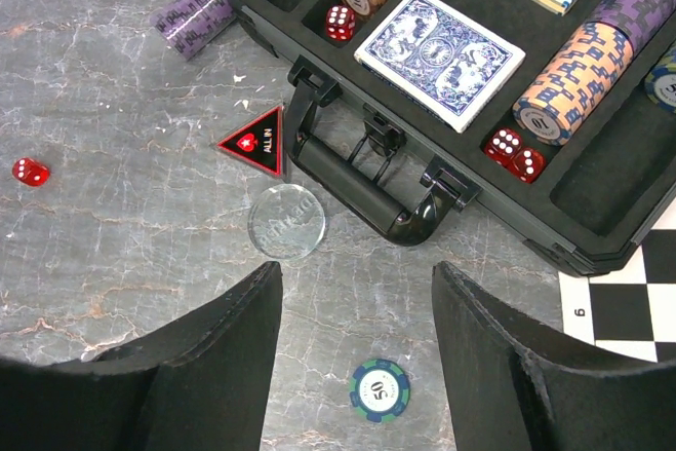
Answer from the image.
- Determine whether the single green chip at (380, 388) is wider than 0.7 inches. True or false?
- True.
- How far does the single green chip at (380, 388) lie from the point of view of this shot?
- It's about 29.6 centimeters away.
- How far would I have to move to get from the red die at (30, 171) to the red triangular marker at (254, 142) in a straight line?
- The distance is about 18.6 centimeters.
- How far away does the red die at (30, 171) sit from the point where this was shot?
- I'd say 35.6 centimeters.
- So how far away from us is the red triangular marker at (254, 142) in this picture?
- Roughly 34.7 centimeters.
